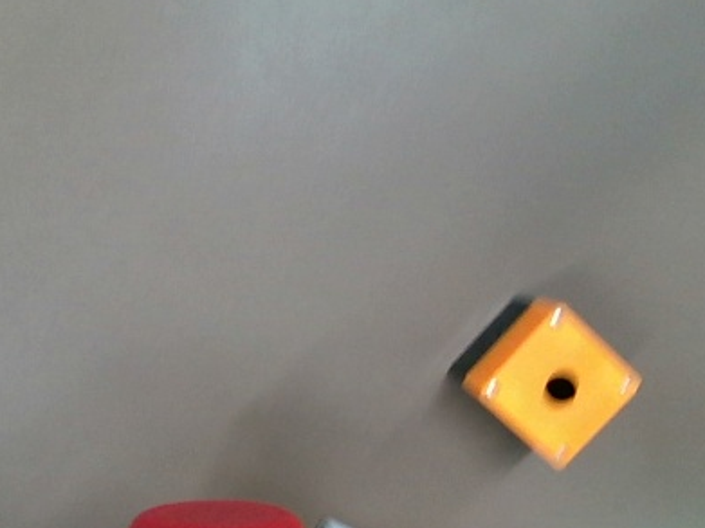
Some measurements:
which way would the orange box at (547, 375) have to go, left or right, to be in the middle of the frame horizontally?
left
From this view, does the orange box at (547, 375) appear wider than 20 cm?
no
